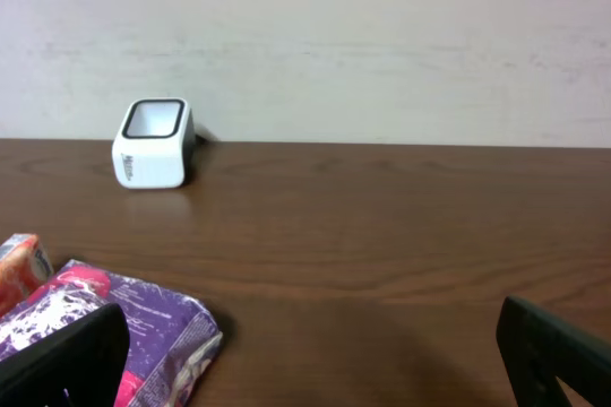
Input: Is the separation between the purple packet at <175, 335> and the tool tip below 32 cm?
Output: yes
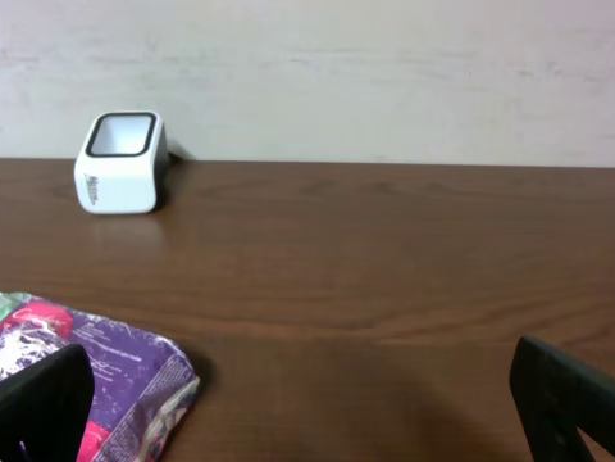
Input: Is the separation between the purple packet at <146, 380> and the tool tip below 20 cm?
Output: yes
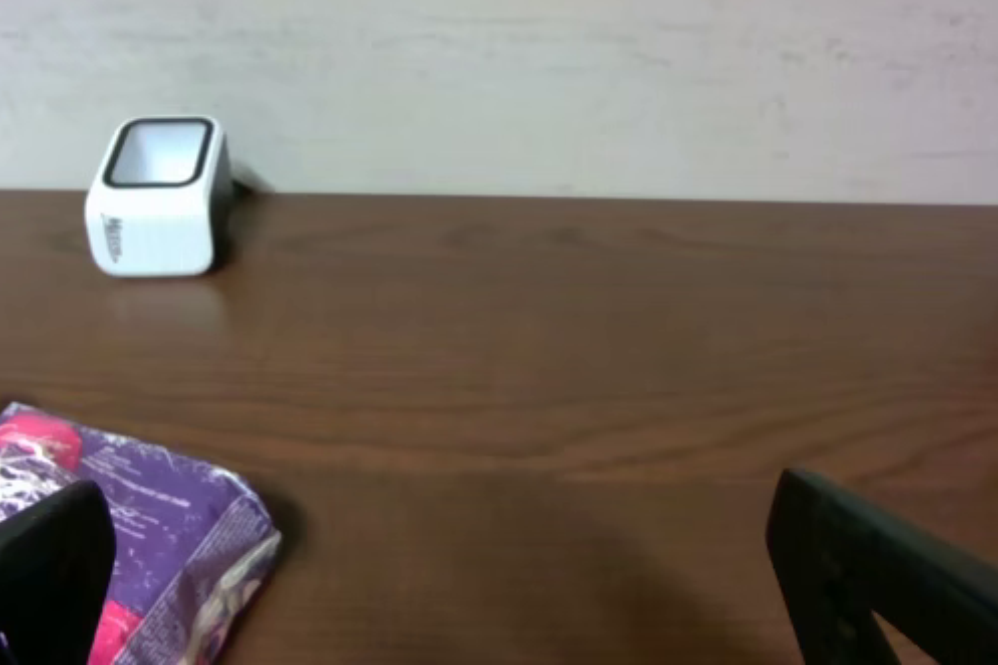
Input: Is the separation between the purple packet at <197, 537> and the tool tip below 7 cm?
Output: no
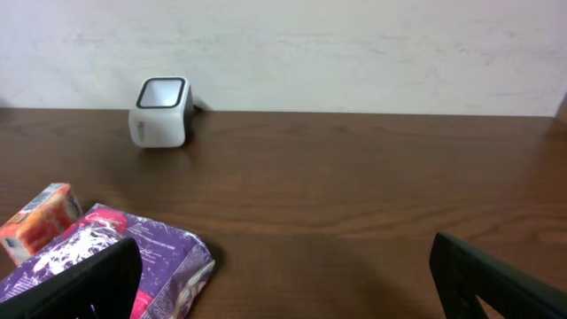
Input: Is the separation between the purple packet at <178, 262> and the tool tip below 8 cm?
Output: no
